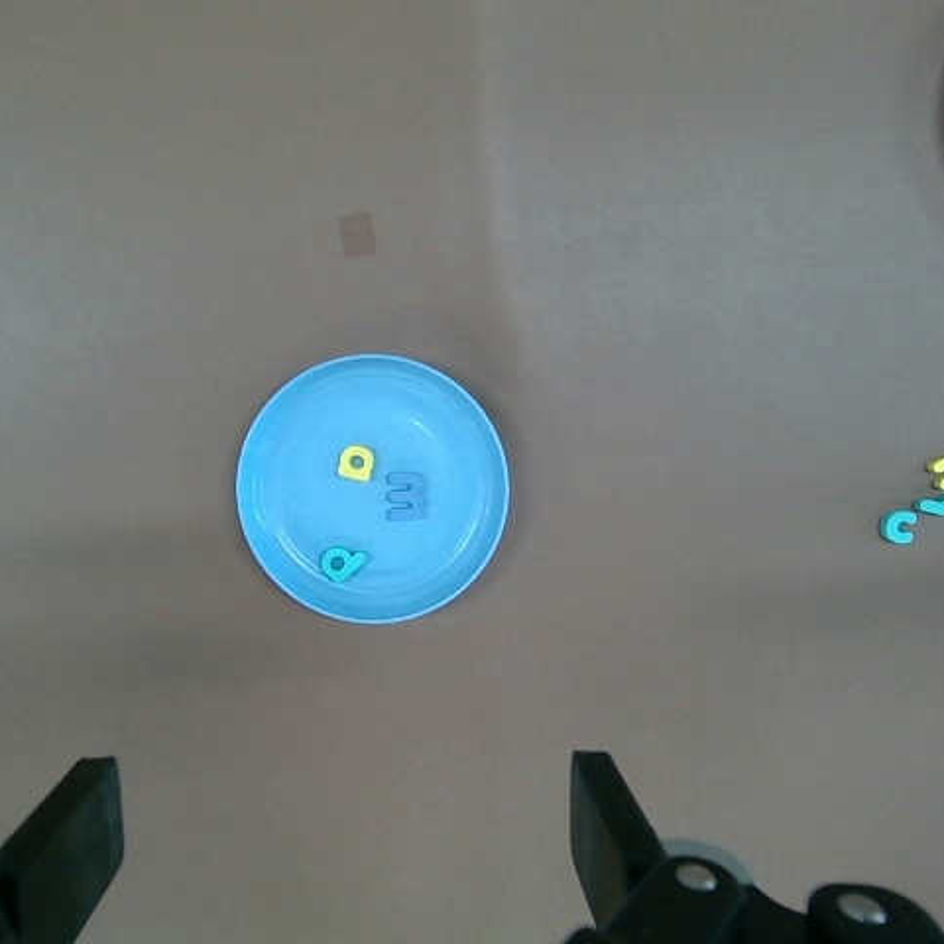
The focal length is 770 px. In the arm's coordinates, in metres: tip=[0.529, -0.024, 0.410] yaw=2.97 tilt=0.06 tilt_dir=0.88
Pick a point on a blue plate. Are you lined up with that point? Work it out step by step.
Blue plate: pixel (372, 490)
Spot straight below the gripper: (401, 484)
Offset right in the picture ≈ -0.022 m
Offset up in the picture ≈ -0.005 m
Picture right, in the arm's axes = (cos(yaw), sin(yaw)) = (cos(2.97), sin(2.97)) = (-0.985, 0.171)
Picture up, in the arm's axes = (-sin(yaw), cos(yaw)) = (-0.171, -0.985)
Move = offset right * picture right + offset up * picture up = -0.022 * (-0.985, 0.171) + (-0.005) * (-0.171, -0.985) = (0.023, 0.001) m
New position = tip + move = (0.529, -0.024) + (0.023, 0.001) = (0.552, -0.023) m
Length of the move = sqrt(0.023^2 + 0.001^2) = 0.023 m
Lined up (within 0.02 m)? 0.023 >= 0.02, so no
